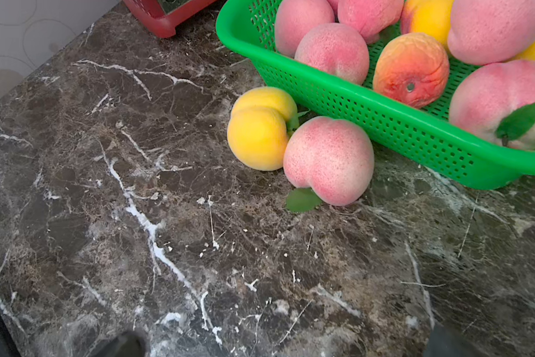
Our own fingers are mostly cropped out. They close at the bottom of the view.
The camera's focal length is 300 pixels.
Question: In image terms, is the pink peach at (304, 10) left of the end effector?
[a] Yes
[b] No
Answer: b

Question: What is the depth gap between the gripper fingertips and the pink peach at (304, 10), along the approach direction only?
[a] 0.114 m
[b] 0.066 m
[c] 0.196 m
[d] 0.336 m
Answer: d

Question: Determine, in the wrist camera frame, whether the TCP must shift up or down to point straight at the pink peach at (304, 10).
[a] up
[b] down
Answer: a

